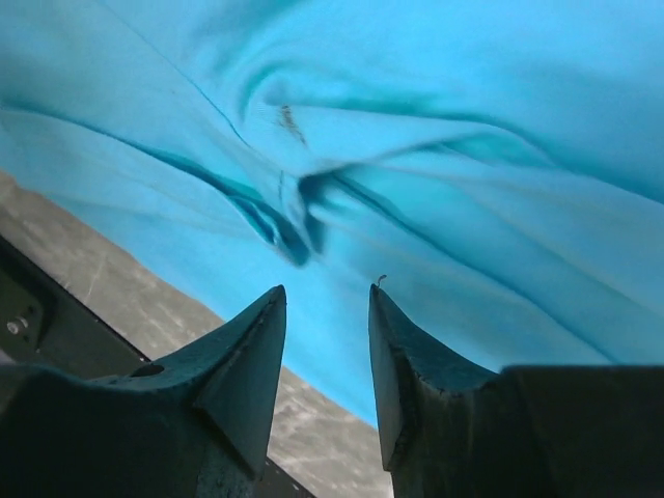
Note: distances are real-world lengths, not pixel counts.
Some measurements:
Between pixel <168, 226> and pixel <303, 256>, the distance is 7.9 centimeters.
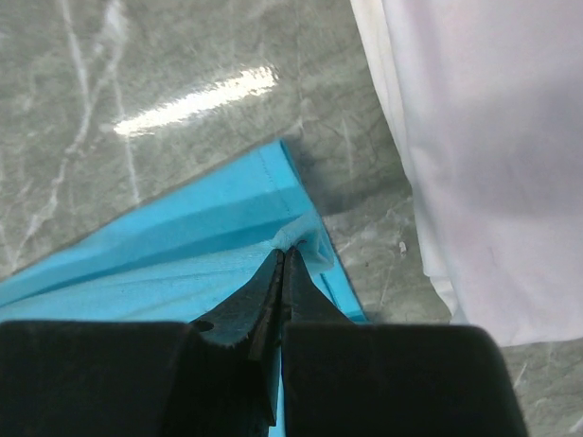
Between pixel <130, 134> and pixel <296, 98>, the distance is 9.6 centimeters.
